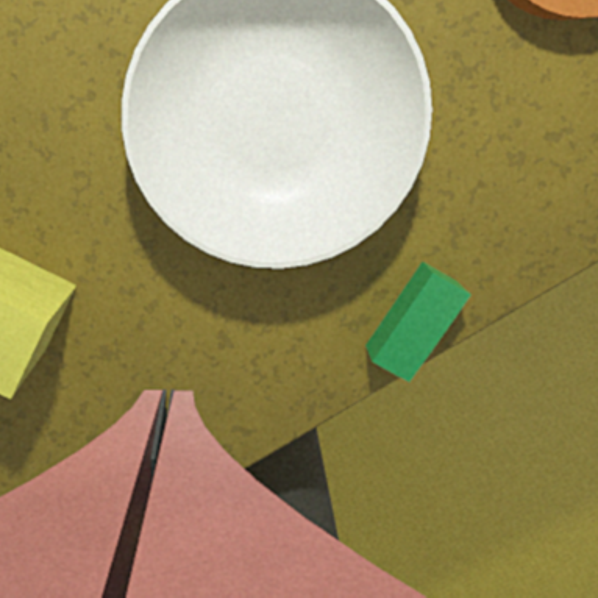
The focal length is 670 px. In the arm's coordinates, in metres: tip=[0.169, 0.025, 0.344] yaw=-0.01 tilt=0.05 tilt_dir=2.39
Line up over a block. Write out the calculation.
Block: at (416, 322)
Spot straight below the gripper: (221, 179)
Error right in the picture ~ 0.118 m
Error up in the picture ~ -0.083 m
Picture right, in the arm's axes = (cos(yaw), sin(yaw)) = (cos(-0.01), sin(-0.01)) = (1.000, -0.010)
Picture up, in the arm's axes = (-sin(yaw), cos(yaw)) = (0.010, 1.000)
Move = error right * picture right + error up * picture up = 0.118 * (1.000, -0.010) + (-0.083) * (0.010, 1.000) = (0.117, -0.084) m
Goal = tip + move = (0.169, 0.025) + (0.117, -0.084) = (0.286, -0.059) m
Distance to move = sqrt(0.117**2 + (-0.084)**2) = 0.144 m
Lined up before the move (within 0.02 m)? 0.144 >= 0.02, so no
